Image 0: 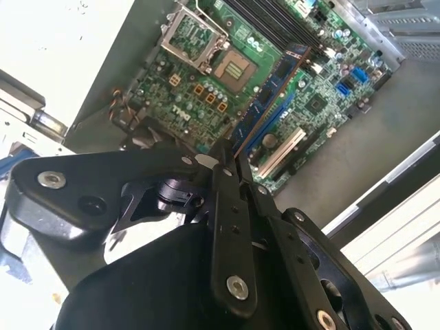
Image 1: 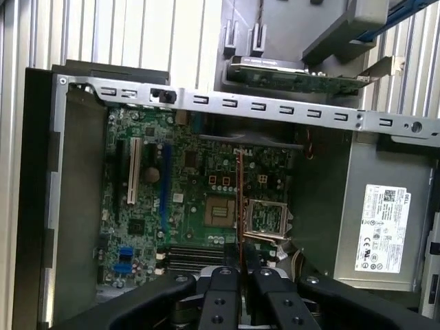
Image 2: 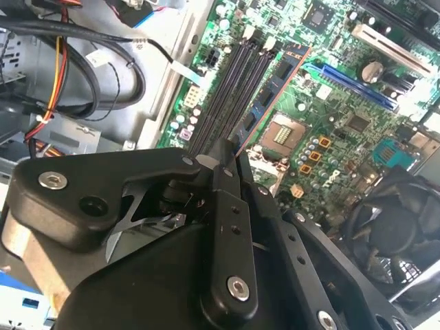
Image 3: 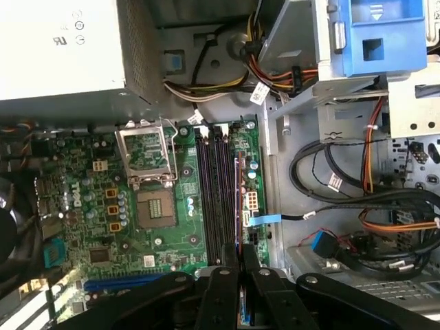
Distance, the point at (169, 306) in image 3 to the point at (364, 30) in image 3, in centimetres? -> 15.8
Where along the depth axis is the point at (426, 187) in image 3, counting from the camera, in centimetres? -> 25.9
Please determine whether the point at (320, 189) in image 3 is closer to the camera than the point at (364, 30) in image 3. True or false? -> false
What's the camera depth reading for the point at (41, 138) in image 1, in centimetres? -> 20.3
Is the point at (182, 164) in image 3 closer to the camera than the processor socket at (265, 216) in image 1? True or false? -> true
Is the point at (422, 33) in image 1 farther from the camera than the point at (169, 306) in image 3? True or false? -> true
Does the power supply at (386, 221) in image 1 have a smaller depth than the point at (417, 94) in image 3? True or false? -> false
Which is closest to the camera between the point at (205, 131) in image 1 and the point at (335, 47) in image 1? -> point at (205, 131) in image 1
